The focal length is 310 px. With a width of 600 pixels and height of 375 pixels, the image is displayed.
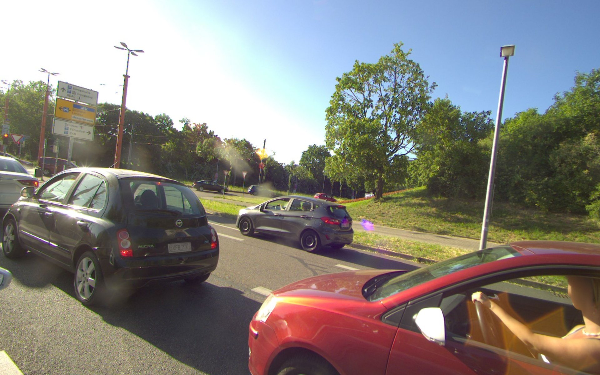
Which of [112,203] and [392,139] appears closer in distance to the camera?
[112,203]

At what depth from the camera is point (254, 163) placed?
251ft

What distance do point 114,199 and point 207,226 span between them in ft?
3.82

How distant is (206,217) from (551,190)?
63.4ft

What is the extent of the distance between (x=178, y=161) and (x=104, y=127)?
53.4 feet

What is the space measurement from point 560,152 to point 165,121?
7389cm

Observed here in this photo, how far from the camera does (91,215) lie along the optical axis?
3.55 metres

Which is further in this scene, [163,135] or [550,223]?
[163,135]

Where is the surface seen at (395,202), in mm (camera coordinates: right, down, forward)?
(6936, 483, 22812)

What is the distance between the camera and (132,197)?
3615 millimetres

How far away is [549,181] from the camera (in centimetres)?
1703

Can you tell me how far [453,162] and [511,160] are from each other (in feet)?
11.0

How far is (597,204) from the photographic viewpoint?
14925mm

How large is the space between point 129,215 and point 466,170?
20527 mm

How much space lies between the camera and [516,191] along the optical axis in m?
18.1

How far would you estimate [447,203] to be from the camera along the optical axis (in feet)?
65.8

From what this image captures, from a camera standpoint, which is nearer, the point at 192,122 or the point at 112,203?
the point at 112,203

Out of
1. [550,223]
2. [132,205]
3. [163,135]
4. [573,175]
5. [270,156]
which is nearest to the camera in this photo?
[132,205]

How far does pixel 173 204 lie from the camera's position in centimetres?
399

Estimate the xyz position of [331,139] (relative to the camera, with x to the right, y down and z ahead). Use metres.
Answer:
(2.41, -4.30, 24.65)

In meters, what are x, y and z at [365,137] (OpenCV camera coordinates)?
(4.03, -3.55, 19.30)

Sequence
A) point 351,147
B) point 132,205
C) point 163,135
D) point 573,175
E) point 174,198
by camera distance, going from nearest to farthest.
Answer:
point 132,205
point 174,198
point 573,175
point 351,147
point 163,135

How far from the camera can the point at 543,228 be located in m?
15.2
